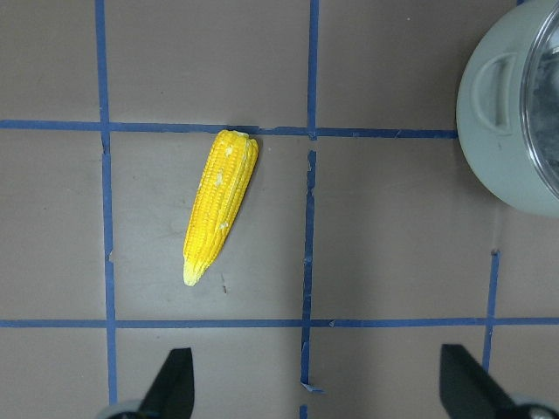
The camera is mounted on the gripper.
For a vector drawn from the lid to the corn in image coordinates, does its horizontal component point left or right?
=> left
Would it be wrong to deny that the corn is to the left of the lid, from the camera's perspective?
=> yes
